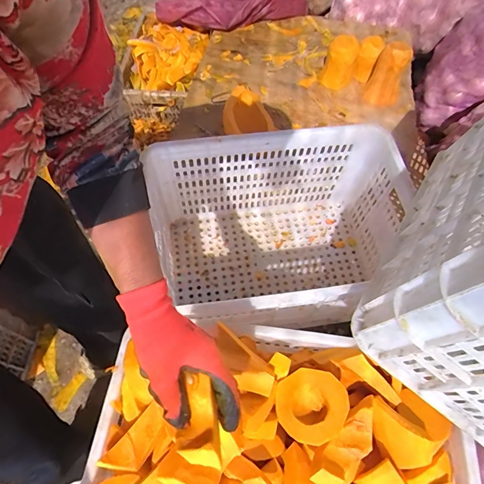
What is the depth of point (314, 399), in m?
0.48
